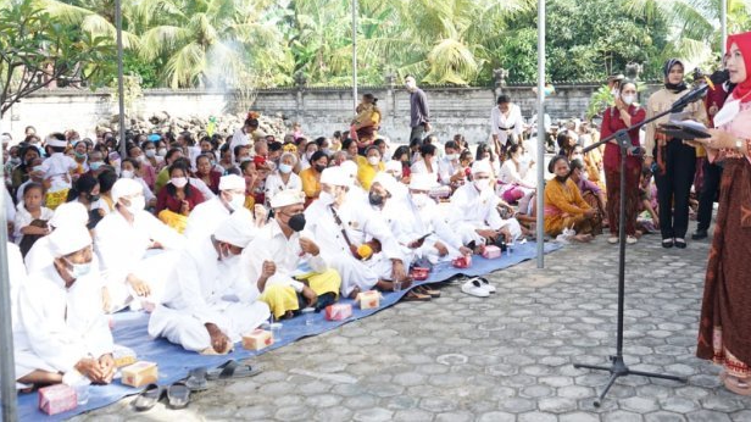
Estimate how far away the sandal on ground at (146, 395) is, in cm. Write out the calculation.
Opposite edges: (135, 410), (161, 385)
True span parallel to the image plane ~ 18.2 cm
Span in the image = sqrt((161 - 135)**2 + (410 - 385)**2) = 36 px
Focal length ~ 760 px
Distance = focal length * true span / span in the image = 760 * 18.2 / 36 = 384.2 cm
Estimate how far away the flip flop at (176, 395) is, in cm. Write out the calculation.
Opposite edges: (178, 381), (178, 409)
True span parallel to the image plane ~ 14.1 cm
Span in the image = 409 - 381 = 28 px
Distance = focal length * true span / span in the image = 760 * 14.1 / 28 = 382.7 cm
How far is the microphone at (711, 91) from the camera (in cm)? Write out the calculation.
Opposite edges: (691, 91), (729, 76)
True span parallel to the image plane ~ 19.7 cm
Span in the image = sqrt((729 - 691)**2 + (91 - 76)**2) = 41 px
Distance = focal length * true span / span in the image = 760 * 19.7 / 41 = 365.2 cm
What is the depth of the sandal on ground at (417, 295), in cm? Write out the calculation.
Opposite edges: (405, 295), (433, 295)
True span parallel to the image plane ~ 21.4 cm
Span in the image = 433 - 405 = 28 px
Distance = focal length * true span / span in the image = 760 * 21.4 / 28 = 580.9 cm
